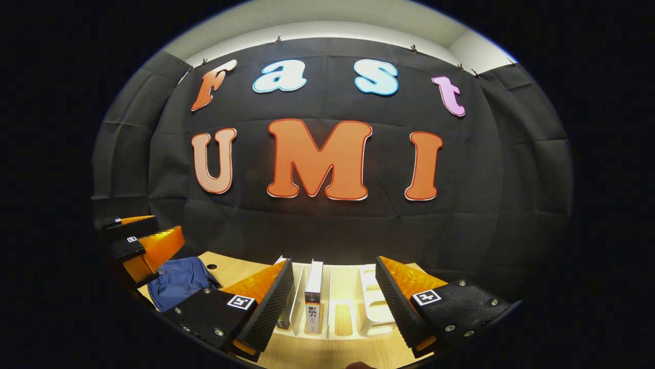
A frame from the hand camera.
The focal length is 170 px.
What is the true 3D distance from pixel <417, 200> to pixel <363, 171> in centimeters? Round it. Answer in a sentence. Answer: The straight-line distance between pixel <417, 200> and pixel <363, 171> is 25 centimetres.
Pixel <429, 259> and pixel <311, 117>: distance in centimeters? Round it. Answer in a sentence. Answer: Measured in 3D, the distance from pixel <429, 259> to pixel <311, 117> is 89 centimetres.
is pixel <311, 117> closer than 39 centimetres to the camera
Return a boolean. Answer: false
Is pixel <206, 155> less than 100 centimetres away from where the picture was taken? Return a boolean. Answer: true
